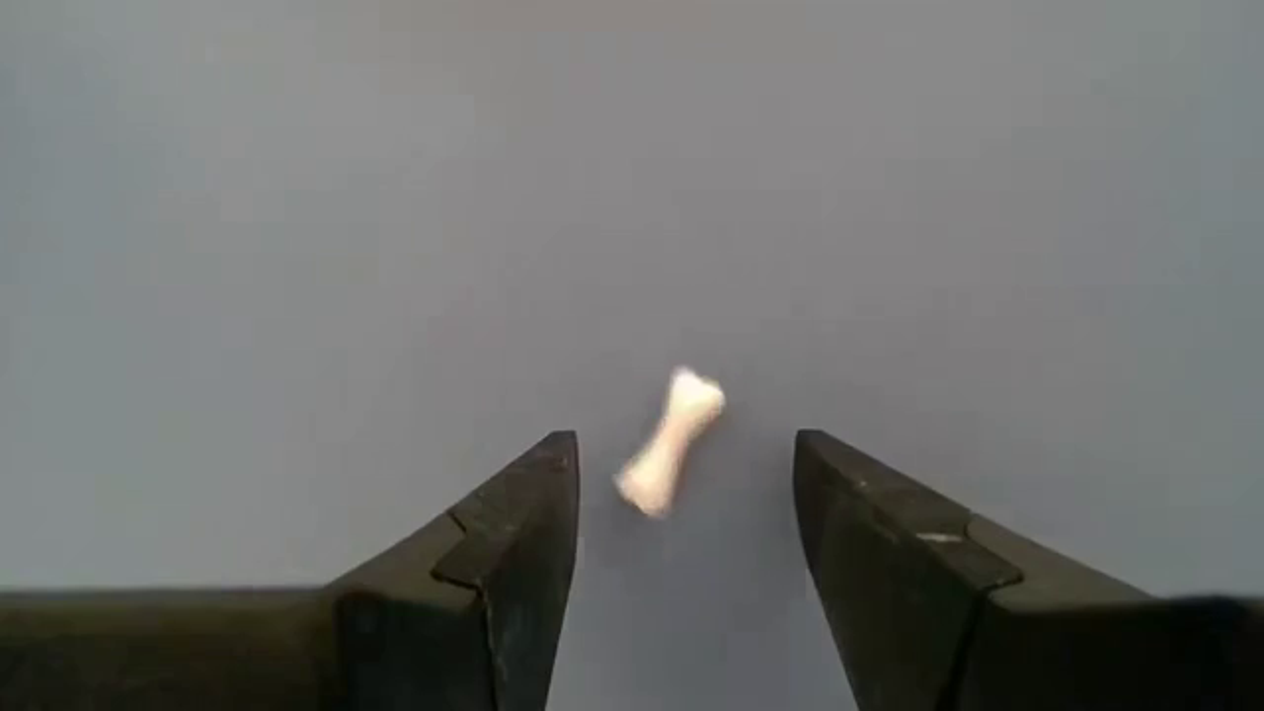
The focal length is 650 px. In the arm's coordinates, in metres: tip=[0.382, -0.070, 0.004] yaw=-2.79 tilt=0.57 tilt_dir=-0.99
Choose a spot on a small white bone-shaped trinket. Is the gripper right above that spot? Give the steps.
Small white bone-shaped trinket: at (672, 443)
Where the gripper would land: (694, 461)
Error right in the image ≈ -0.004 m
Error up in the image ≈ 0.004 m
Image right, in the arm's axes = (cos(yaw), sin(yaw)) = (cos(-2.79), sin(-2.79)) = (-0.939, -0.344)
Image up, in the arm's axes = (-sin(yaw), cos(yaw)) = (0.344, -0.939)
Move = error right × image right + error up × image up = -0.004 × (-0.939, -0.344) + 0.004 × (0.344, -0.939) = (0.005, -0.002) m
New position = tip + move = (0.382, -0.070) + (0.005, -0.002) = (0.387, -0.072) m
Distance to move = √(0.005² + (-0.002)²) = 0.005 m
Lined up (within 0.02 m)? 0.005 < 0.02, so yes
